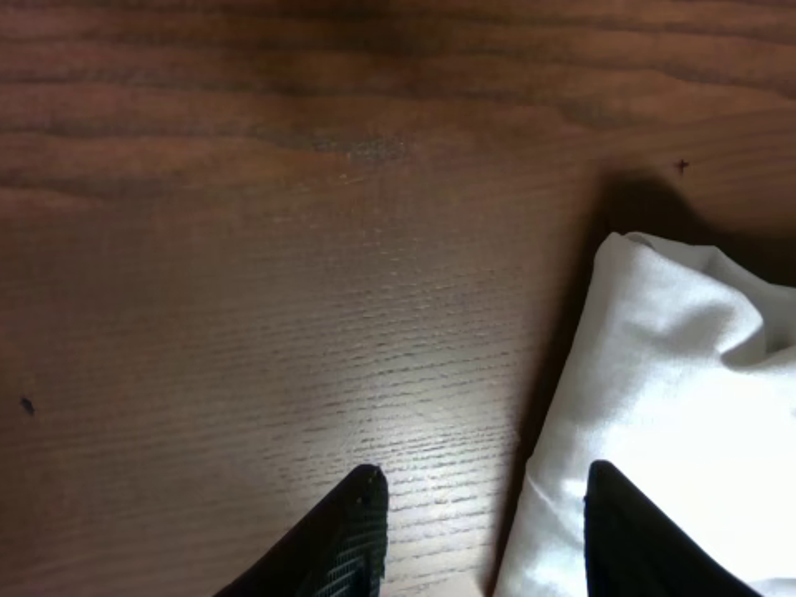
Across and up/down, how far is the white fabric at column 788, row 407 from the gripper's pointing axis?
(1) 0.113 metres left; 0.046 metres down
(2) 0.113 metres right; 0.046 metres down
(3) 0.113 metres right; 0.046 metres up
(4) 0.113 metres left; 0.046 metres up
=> 2
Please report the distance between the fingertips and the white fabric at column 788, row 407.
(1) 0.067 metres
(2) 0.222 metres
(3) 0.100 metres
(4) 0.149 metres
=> 4
